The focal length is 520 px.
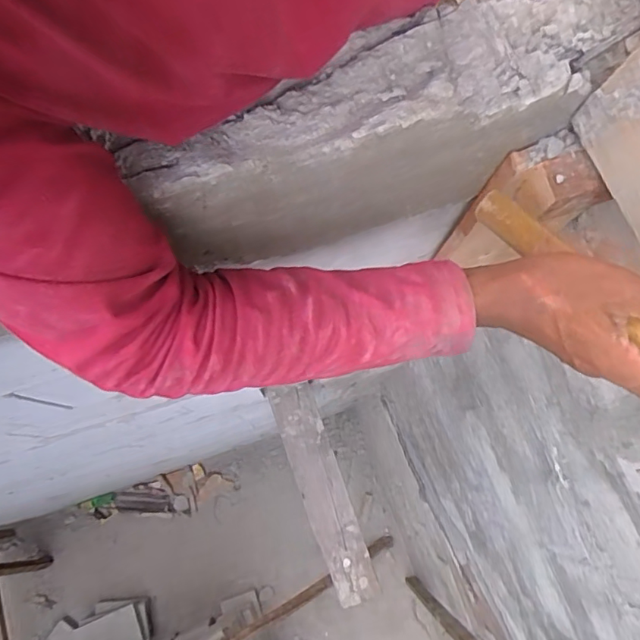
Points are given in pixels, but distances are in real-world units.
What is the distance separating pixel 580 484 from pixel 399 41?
2.622ft

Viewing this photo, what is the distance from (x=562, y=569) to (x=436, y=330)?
3.169 ft

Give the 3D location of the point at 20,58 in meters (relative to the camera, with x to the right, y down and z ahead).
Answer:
(-0.113, -0.099, 0.195)

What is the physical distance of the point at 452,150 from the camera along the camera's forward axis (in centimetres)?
39.9

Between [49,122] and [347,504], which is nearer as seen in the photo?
[49,122]

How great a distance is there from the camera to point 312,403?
1371 mm

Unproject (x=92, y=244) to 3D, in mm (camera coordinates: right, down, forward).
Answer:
(-117, -39, 265)

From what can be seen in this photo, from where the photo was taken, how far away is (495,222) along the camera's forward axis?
415mm

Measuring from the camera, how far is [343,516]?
130.0 cm

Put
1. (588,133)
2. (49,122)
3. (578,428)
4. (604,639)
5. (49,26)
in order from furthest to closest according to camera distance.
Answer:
(604,639)
(578,428)
(588,133)
(49,122)
(49,26)

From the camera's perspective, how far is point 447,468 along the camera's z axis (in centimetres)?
164.9

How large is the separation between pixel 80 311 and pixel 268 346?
0.112 meters

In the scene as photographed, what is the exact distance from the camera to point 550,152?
0.426 m

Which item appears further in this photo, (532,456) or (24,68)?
(532,456)

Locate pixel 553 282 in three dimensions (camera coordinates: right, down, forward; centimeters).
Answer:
(14.7, -2.4, 32.5)

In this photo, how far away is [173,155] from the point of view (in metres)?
0.338

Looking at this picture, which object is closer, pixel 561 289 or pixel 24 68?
pixel 24 68

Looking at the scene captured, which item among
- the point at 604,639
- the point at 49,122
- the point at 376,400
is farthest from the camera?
the point at 376,400

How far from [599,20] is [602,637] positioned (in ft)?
3.528

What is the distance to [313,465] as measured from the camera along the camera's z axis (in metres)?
1.315

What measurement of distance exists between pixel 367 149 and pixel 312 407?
1064 mm

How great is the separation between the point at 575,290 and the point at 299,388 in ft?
3.589

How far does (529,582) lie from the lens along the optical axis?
128.9 cm
